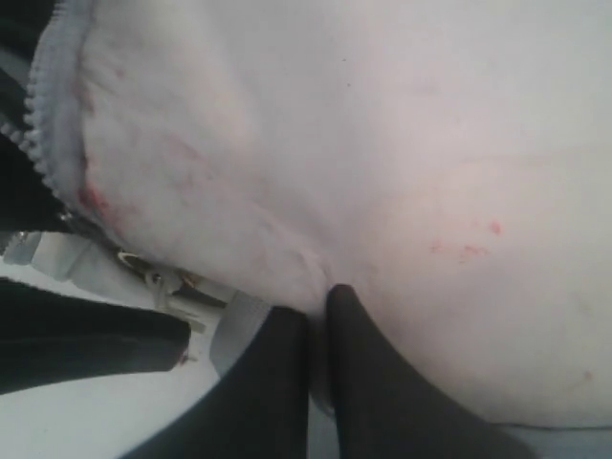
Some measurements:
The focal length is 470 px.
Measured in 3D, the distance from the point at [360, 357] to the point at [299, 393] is 1.5 cm.
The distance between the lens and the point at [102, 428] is 25.3 cm.
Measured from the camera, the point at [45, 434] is 25.8 cm away.
